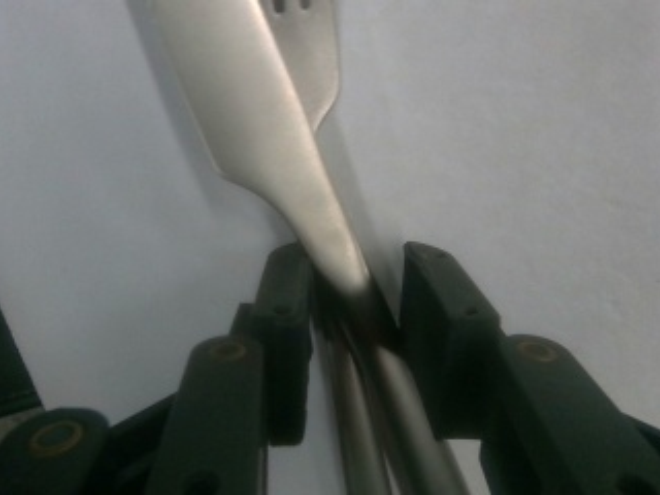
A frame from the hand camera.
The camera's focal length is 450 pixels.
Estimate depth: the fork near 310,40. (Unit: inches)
Approx. 3.6 inches

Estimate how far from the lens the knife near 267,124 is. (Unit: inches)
Approx. 3.2 inches

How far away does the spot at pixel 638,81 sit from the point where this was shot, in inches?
Approx. 4.4 inches

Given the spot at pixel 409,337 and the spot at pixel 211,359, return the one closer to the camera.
The spot at pixel 211,359

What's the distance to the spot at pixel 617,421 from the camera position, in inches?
Approx. 2.2 inches

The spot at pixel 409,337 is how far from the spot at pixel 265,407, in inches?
Approx. 1.4 inches

